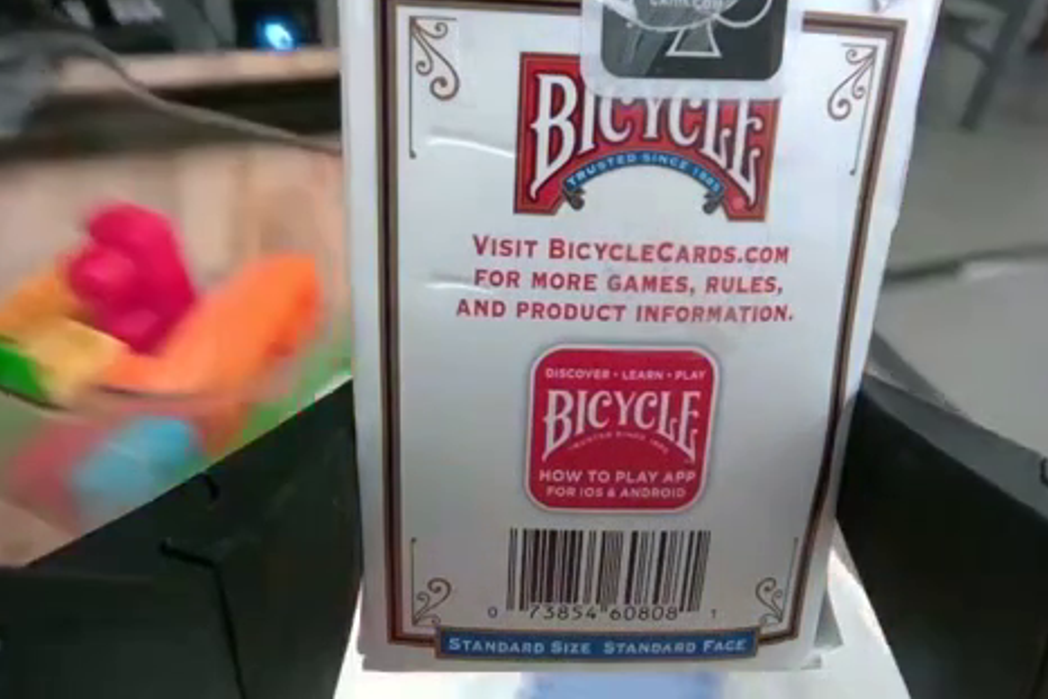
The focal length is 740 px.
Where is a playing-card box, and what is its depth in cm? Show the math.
Location: (615, 295)
Edges: (356, 305), (875, 305)
Size in the image = 875 - 356 = 519 px
Real size ≈ 6.0 cm
Depth = focal length · real size / size in the image = 740 · 6.0 / 519 = 8.6 cm
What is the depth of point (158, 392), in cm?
26.7
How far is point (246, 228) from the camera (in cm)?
41.9
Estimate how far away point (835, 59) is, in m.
0.076
